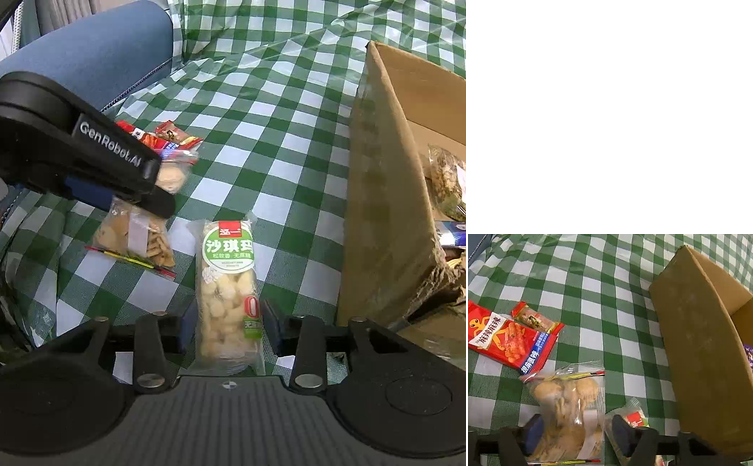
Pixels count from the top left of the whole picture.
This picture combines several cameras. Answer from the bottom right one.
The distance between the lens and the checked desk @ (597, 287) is 338 mm.
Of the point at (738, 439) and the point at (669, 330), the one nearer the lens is the point at (738, 439).
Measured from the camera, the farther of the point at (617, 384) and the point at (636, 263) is the point at (636, 263).
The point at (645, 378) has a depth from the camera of 278 mm.
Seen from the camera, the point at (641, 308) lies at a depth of 362 mm.
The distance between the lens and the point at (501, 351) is 198 mm.
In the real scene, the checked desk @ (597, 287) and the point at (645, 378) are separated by 179 mm, point to point.
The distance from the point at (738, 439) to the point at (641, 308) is 274 mm.
